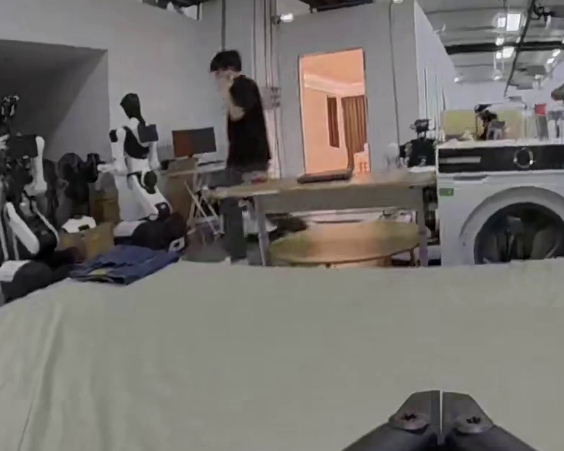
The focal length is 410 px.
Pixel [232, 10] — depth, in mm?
Around 6161 mm
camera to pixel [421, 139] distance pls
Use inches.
Around 104.3 in
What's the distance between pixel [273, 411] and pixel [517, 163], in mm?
Around 1103 mm
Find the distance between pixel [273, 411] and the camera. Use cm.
Around 48.8 cm
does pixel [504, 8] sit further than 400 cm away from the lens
Yes
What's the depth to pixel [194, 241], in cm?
Around 463.2 cm
